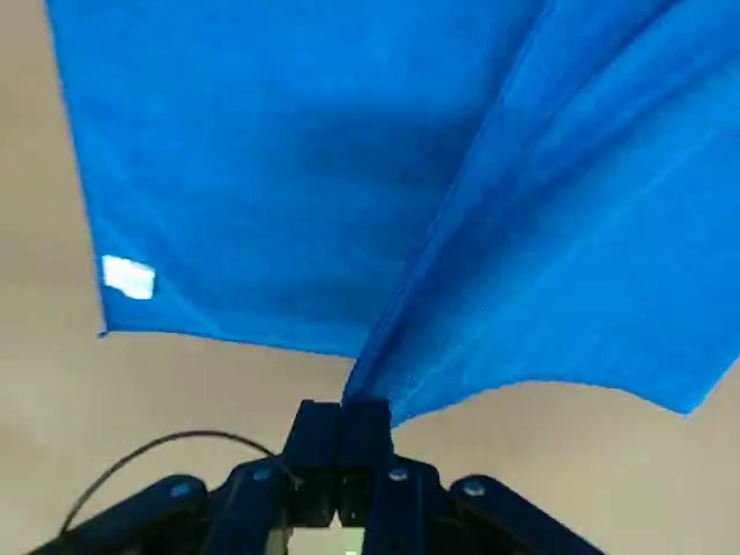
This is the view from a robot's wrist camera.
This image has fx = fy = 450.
1. How far is the point at <372, 189> away from the point at <387, 22>, in cm?
About 8.5 centimetres
2. How far away from the viewer does the point at <96, 323> sit, in cm?
About 32.0 centimetres
3. Compute the depth of the point at <387, 22> in camera coordinates. In cm, please.
About 21.8 centimetres
4. For the point at <198, 113> and the point at <140, 253>, whose distance to the camera is larger?
The point at <140, 253>
